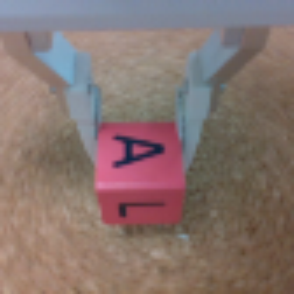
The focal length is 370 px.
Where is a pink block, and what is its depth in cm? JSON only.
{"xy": [141, 176], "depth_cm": 15.5}
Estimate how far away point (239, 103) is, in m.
0.25
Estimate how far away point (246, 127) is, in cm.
23.3
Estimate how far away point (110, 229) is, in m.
0.19
